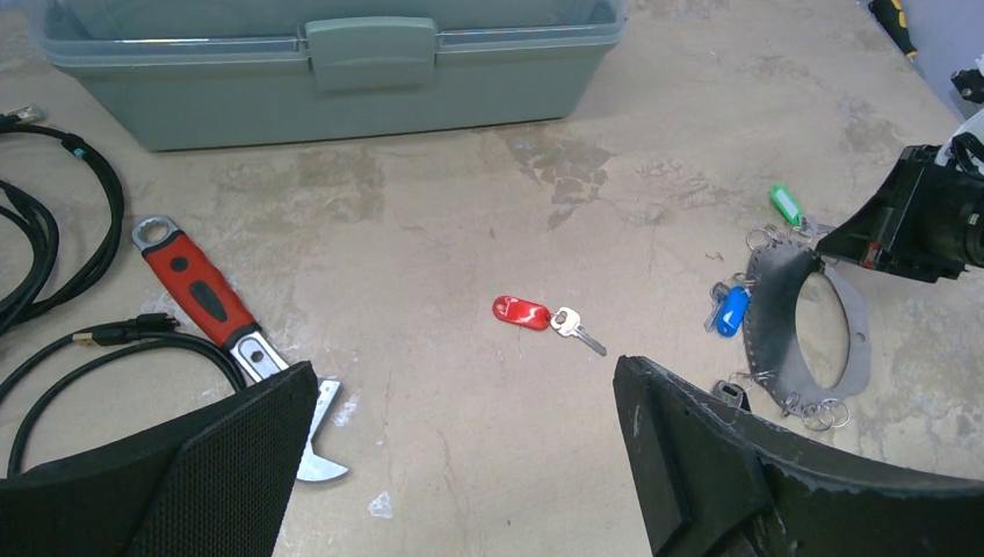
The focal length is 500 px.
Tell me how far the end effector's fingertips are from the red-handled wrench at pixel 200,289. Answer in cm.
31.0
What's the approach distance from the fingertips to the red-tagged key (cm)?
17.9
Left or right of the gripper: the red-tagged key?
right
